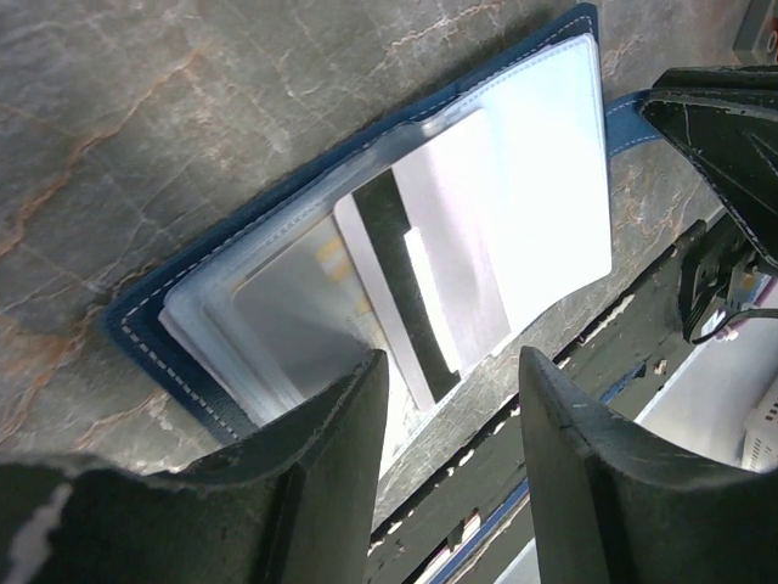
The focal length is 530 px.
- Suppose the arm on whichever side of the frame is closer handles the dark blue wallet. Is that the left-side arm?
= yes
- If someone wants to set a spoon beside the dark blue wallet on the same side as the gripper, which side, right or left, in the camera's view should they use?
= right
